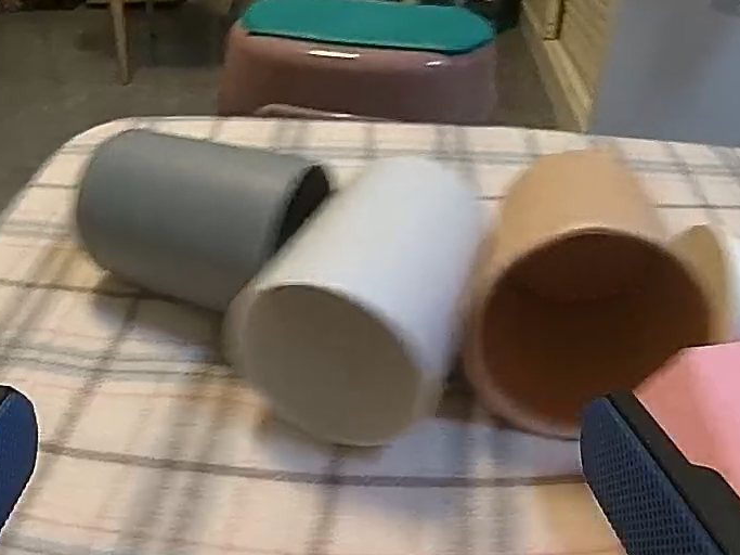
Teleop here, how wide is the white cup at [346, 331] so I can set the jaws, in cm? 6.7
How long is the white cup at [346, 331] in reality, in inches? 4.4
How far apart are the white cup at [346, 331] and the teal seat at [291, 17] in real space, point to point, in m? 0.668
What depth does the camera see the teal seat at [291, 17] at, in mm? 809
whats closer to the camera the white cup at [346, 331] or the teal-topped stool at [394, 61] white cup
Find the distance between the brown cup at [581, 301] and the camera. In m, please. 0.275
